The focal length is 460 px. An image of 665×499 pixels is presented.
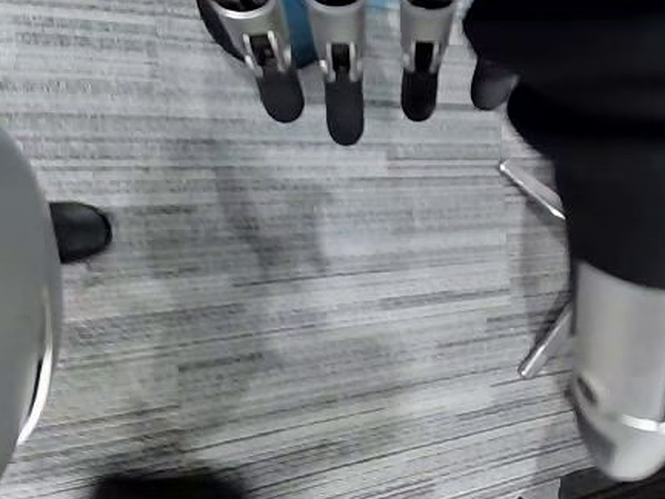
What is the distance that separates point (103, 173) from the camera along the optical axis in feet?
1.787

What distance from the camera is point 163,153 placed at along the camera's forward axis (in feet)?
1.831

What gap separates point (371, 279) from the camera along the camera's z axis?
62.8cm

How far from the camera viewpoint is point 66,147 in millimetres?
535

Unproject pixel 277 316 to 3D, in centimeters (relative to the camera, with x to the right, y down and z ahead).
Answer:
(-6.5, 8.2, 59.8)

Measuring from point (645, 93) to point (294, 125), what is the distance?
0.578 m

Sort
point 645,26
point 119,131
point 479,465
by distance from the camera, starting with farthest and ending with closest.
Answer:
point 479,465 → point 119,131 → point 645,26

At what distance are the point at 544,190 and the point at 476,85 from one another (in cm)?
57.5

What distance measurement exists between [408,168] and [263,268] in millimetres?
238

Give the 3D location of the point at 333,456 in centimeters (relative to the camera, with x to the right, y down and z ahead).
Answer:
(0.4, 26.6, 62.3)

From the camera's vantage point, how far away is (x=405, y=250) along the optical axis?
2.097ft

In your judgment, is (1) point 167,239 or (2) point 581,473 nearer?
(1) point 167,239

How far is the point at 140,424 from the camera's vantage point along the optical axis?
0.564 m

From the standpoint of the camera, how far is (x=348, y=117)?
0.167 m

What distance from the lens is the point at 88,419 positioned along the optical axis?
0.552 metres

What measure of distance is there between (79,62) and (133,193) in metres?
0.152

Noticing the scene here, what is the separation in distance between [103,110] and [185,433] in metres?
0.377

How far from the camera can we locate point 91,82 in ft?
1.766

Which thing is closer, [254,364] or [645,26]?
[645,26]

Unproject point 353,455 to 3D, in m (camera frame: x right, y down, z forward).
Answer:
(0.030, 0.268, 0.631)

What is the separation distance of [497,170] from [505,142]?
46mm

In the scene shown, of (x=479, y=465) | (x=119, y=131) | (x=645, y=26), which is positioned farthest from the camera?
(x=479, y=465)
